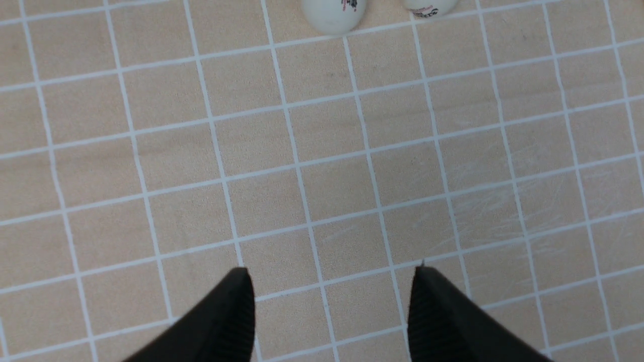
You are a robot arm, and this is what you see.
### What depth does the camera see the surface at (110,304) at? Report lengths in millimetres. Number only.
279

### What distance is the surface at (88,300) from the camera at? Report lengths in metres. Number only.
0.277

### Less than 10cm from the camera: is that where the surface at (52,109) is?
No.

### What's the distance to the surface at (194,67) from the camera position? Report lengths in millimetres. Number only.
288

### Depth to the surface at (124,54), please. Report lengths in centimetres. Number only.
28.3

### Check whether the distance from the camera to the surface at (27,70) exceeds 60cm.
No.

